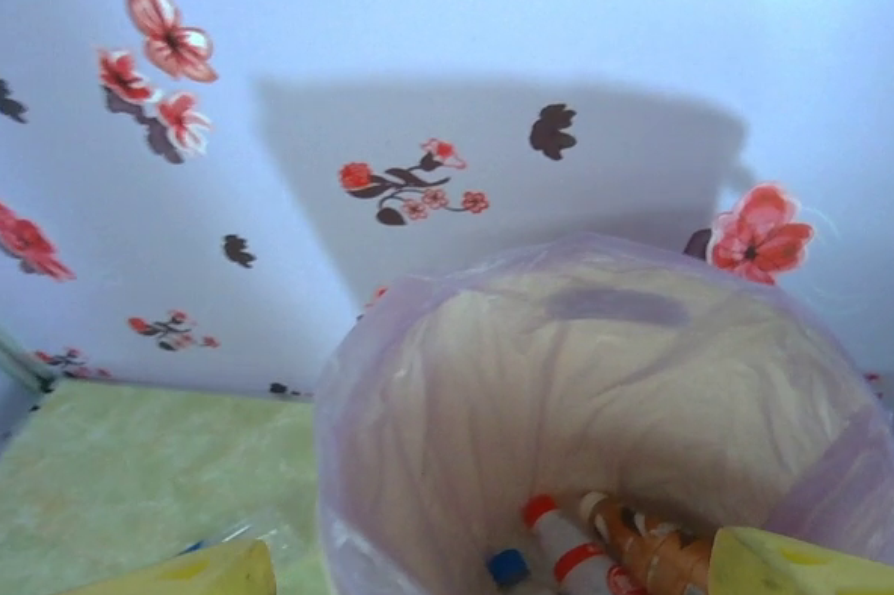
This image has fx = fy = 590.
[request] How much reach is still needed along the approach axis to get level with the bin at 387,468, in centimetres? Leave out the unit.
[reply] 21.1
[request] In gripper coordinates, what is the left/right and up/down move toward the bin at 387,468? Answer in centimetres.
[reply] left 5.6; down 14.6
